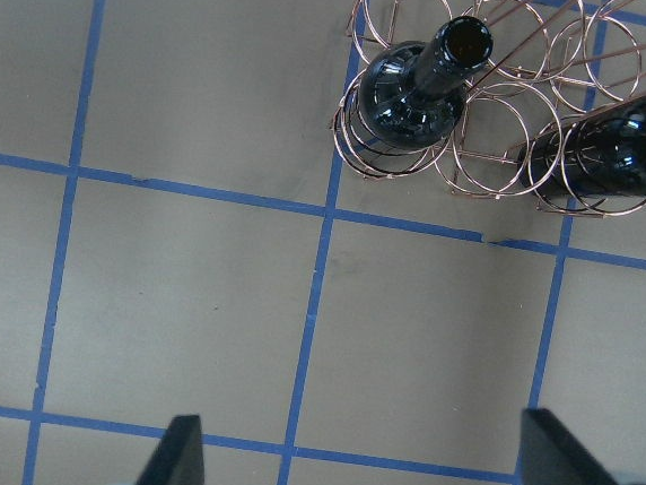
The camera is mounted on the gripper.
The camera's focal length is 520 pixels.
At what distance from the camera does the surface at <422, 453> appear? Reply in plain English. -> The depth of the surface at <422, 453> is 536 mm.
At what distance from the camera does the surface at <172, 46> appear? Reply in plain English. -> The depth of the surface at <172, 46> is 484 mm.
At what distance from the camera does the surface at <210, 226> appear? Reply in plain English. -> The depth of the surface at <210, 226> is 502 mm.
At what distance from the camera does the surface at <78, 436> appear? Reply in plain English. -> The depth of the surface at <78, 436> is 512 mm.
